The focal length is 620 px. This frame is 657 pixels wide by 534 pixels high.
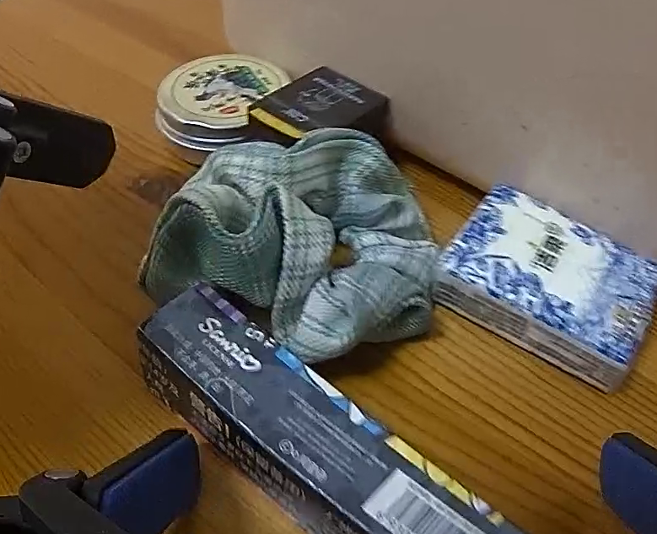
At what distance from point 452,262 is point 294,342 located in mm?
54

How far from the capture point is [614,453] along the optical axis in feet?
0.390

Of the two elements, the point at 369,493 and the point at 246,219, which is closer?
the point at 369,493

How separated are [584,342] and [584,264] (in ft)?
0.090

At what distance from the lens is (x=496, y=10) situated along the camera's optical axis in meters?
0.166

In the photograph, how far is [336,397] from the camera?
0.476 feet

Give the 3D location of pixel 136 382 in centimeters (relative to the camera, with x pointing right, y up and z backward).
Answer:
(-5.5, -3.2, -17.3)

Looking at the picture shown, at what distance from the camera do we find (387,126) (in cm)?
22.7

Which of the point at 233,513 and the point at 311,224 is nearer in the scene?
the point at 233,513

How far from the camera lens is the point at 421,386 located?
0.176 m

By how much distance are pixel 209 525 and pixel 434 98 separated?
148mm

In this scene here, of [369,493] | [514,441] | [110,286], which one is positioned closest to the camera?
[369,493]

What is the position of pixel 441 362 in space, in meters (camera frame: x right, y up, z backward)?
(0.033, -0.028, -0.183)

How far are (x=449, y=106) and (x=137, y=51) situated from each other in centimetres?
17.6

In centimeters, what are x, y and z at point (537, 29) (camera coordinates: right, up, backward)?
(5.7, 6.7, -16.1)

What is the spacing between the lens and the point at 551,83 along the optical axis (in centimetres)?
17.1

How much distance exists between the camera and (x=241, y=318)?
15.9 cm

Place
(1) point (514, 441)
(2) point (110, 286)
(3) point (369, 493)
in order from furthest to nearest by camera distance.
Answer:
(2) point (110, 286), (1) point (514, 441), (3) point (369, 493)

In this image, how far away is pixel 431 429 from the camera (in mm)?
167

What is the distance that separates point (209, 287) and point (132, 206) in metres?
0.071

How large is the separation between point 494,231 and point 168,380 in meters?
0.104

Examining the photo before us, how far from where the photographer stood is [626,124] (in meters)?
0.163

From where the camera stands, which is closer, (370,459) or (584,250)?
(370,459)
